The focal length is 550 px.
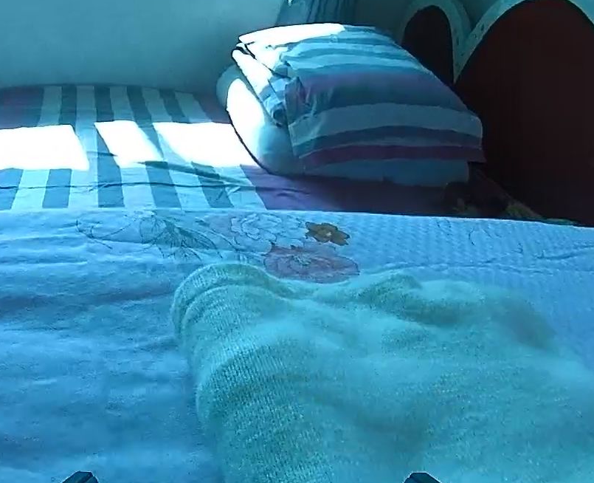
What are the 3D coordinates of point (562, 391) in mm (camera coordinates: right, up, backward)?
(108, -55, -197)

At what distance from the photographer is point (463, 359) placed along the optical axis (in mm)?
204

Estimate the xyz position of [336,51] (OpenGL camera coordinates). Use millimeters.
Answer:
(101, 474, -1310)

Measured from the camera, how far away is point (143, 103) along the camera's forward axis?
1556 millimetres

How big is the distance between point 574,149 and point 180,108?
1077 mm

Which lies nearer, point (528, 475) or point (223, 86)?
point (528, 475)

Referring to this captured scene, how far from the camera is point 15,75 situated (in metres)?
1.524

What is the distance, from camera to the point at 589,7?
108.6 centimetres

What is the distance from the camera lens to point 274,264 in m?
0.323

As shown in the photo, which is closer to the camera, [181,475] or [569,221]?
[181,475]

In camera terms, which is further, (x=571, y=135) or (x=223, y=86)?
(x=223, y=86)

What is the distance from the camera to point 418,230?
1.330ft

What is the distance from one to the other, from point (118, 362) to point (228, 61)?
167.2 cm

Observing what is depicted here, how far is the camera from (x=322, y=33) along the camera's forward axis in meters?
1.430

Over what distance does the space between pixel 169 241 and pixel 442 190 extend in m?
1.118

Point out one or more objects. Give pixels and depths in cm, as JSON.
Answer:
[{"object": "red heart-shaped headboard", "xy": [561, 105], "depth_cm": 120.7}, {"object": "striped bedcover", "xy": [75, 163], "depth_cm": 110.8}, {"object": "pale cream knitted garment", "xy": [369, 399], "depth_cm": 17.4}, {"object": "folded striped quilt", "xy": [355, 105], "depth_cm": 117.5}]

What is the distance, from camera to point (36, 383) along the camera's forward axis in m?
0.201

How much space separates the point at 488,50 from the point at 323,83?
1.893 ft
